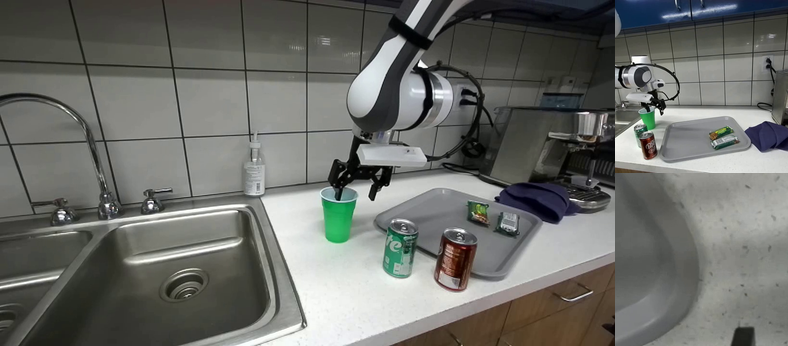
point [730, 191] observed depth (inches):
9
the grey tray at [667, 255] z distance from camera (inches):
9
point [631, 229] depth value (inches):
9
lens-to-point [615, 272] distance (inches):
10
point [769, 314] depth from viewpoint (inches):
10
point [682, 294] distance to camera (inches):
9
